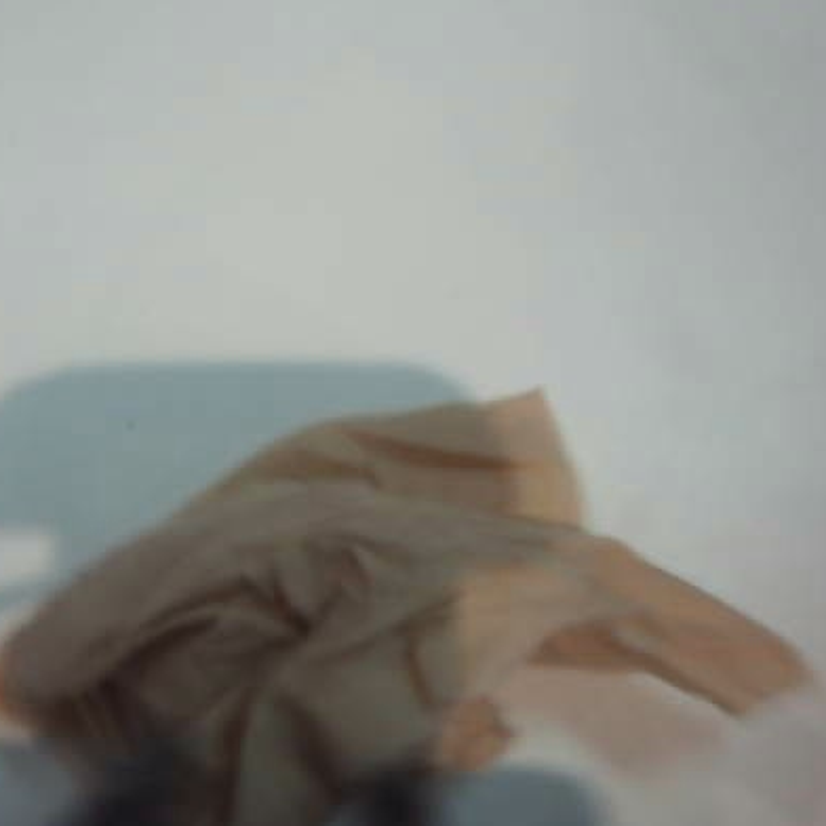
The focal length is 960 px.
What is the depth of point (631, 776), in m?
0.130
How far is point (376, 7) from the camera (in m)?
0.189
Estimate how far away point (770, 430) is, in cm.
15.1
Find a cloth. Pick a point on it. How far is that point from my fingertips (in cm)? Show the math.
Where the fingertips would meet: at (263, 736), depth ≈ 9.6 cm
Cloth: at (321, 624), depth ≈ 13.6 cm
Forward = object depth - fingertip depth = 13.6 - 9.6 = 4.0 cm
Right of the fingertips ≈ 0.4 cm
Down from the fingertips ≈ 0.0 cm
Distance = √(forward² + right² + down²) = √(4.0² + 0.4² + 0.0²) = 4.0 cm
